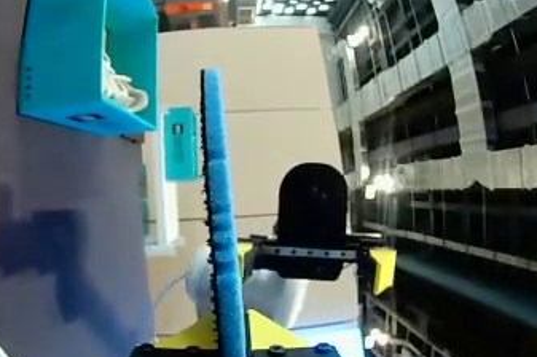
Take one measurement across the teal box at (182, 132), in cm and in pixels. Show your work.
Physical span ≈ 40.6 cm
Opposite edges: (182, 107), (182, 180)
Apparent span = 180 − 107 = 73 px
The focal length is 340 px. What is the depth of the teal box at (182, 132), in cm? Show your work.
Distance = focal length × physical span / apparent span = 340 × 40.6 / 73 = 189.1 cm
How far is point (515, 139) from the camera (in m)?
3.542
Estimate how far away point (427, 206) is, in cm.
560.4
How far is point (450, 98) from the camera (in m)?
4.831
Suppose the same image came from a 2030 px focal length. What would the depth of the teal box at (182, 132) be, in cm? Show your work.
Distance = focal length × physical span / apparent span = 2030 × 40.6 / 73 = 1129.0 cm
